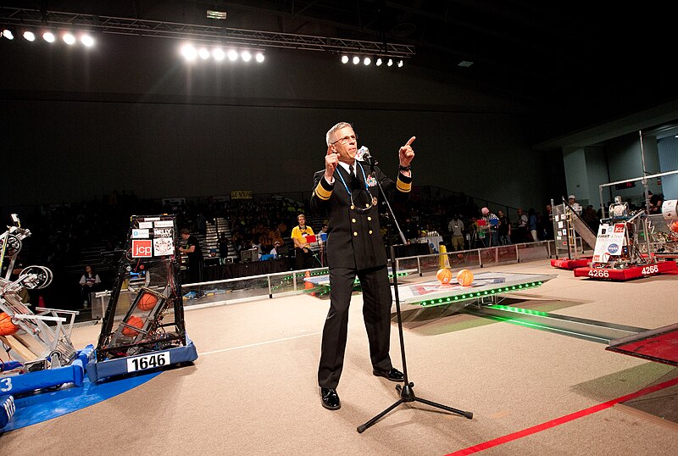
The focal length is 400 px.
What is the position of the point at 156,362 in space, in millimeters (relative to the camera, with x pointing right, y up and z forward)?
(-1633, -1201, 3537)

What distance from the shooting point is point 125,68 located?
14008 mm

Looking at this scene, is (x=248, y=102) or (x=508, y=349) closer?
(x=508, y=349)

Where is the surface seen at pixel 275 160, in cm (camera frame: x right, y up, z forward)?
(-279, 298, 1748)

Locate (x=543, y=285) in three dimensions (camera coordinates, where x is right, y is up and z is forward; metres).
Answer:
(3.45, -0.96, 6.66)

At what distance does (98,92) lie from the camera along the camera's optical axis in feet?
45.4

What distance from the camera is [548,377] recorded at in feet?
8.46

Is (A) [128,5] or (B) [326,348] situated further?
(A) [128,5]

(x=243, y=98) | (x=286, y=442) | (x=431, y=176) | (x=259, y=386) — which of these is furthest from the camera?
(x=431, y=176)

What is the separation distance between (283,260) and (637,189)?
749 inches

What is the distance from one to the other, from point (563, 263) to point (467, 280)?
5.22 m

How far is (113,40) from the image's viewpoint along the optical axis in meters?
13.9

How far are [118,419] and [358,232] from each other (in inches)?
78.0

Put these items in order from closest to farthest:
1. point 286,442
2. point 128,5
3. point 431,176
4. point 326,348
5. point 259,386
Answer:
point 286,442 → point 326,348 → point 259,386 → point 128,5 → point 431,176

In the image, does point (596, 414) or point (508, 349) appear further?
point (508, 349)

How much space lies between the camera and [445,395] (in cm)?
244

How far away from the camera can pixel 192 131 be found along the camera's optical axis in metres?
16.3

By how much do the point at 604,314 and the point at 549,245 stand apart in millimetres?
8354

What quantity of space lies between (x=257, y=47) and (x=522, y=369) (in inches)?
461

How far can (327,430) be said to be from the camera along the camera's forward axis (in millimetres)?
2113

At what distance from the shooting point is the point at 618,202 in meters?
7.27

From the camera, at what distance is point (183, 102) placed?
15.9 m

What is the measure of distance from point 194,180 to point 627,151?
2073 cm
